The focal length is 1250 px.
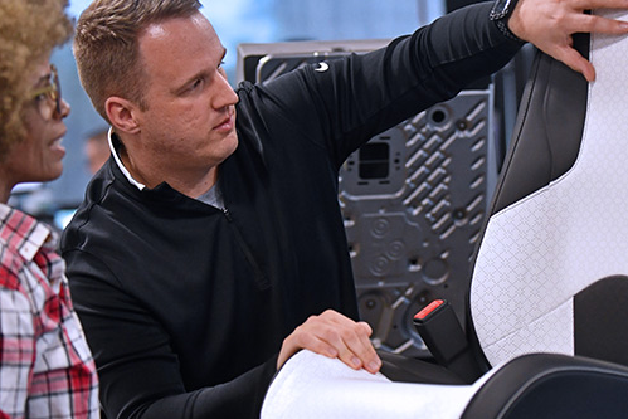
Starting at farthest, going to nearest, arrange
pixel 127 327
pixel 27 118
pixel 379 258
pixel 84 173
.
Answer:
1. pixel 84 173
2. pixel 379 258
3. pixel 127 327
4. pixel 27 118

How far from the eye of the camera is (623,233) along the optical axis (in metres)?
1.68

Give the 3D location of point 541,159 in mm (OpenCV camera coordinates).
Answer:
(317, -71, 1720)

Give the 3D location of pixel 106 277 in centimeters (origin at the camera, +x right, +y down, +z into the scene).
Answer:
(-27, 9, 166)

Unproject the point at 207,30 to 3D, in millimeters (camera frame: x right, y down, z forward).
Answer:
(-146, -245, 1738)

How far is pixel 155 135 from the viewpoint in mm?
1705

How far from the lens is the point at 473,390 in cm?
119

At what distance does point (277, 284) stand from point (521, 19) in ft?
1.64

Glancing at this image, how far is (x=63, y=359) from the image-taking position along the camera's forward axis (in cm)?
108

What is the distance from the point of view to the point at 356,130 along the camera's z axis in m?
1.89

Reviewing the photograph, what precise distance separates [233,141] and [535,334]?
0.49 meters

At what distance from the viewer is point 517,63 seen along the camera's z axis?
340 centimetres

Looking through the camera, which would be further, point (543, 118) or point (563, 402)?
point (543, 118)

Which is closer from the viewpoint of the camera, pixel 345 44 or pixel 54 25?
pixel 54 25

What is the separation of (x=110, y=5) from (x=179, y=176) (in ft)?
0.82

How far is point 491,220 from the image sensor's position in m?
1.73

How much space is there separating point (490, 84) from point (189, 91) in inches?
33.1

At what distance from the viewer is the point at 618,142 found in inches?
66.7

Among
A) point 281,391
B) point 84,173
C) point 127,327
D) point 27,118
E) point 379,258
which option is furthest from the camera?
point 84,173

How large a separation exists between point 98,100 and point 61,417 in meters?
0.76

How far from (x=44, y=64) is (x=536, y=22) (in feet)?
2.68

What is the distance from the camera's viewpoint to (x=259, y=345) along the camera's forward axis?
5.61 ft

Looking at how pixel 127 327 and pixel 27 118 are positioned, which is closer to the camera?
pixel 27 118
